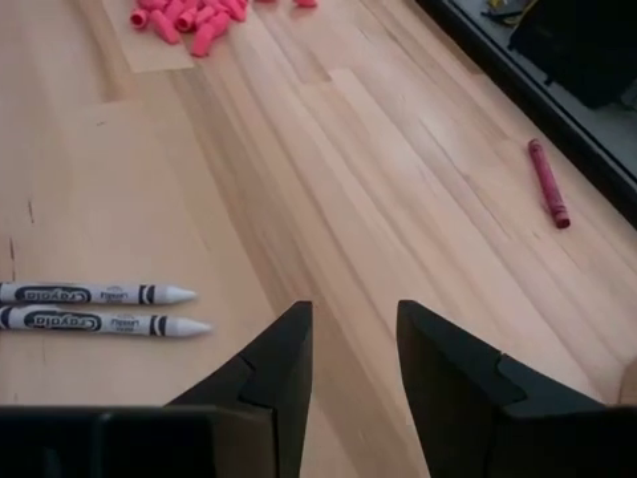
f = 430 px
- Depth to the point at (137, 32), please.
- It's roughly 30.6 centimetres from the lens.
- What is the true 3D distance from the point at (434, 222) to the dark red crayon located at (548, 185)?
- About 10.6 centimetres.
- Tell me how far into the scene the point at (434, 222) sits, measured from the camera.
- It's roughly 26.8 centimetres from the lens.
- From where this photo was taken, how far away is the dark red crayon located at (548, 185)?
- Close to 30.9 centimetres.
